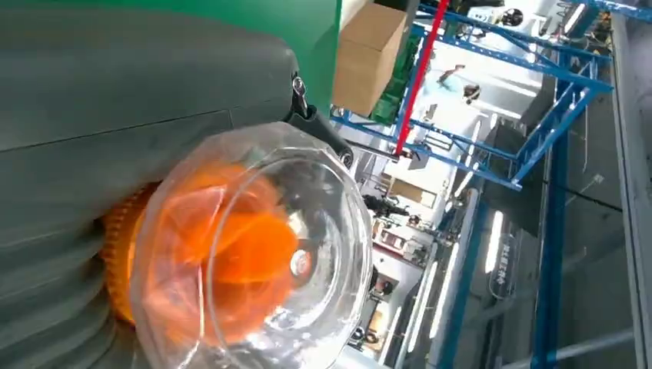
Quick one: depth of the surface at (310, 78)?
Maybe 0.775 metres.
